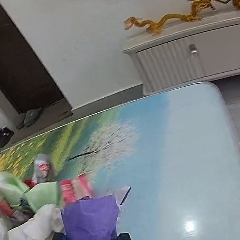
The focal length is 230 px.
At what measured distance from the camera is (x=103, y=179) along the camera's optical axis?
299 millimetres

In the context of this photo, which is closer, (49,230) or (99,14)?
(49,230)

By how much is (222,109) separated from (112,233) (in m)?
0.27

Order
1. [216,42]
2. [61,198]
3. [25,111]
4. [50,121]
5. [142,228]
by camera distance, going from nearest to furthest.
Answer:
[142,228]
[61,198]
[216,42]
[50,121]
[25,111]

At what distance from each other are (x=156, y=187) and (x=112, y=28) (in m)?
1.30

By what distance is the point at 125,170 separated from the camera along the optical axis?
0.971 ft

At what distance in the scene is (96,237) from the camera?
0.11 metres

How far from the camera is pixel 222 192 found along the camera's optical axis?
0.21 metres

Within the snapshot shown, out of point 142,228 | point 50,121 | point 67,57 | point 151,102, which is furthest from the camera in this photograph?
point 50,121

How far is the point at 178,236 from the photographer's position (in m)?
0.19

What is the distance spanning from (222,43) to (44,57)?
1118 mm

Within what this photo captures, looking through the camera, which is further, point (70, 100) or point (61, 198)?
point (70, 100)

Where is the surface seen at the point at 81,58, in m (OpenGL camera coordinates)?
(-0.239, 0.416, -1.520)

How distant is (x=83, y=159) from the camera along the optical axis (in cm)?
36.3

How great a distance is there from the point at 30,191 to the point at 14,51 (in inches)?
87.33

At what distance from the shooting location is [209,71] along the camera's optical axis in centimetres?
114.0

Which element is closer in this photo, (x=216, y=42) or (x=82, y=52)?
(x=216, y=42)

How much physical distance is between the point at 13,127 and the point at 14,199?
236.7cm

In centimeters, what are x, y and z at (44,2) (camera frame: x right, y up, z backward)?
(-43.5, 78.1, -131.3)

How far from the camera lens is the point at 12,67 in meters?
2.24

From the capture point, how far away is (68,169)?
35.7cm

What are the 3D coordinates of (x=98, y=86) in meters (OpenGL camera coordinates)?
(-0.145, 0.235, -1.621)

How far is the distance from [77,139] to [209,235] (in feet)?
1.00
